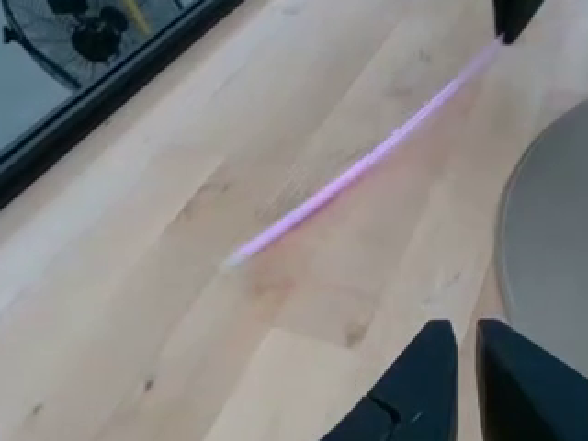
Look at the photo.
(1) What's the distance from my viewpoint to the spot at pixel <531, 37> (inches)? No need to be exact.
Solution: 18 in
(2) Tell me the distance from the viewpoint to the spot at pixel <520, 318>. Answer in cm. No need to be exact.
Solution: 28 cm
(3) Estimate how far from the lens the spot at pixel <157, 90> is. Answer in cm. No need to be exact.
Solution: 50 cm
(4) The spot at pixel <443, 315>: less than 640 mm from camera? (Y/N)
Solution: Y
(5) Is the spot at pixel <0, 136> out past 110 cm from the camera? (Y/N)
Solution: Y
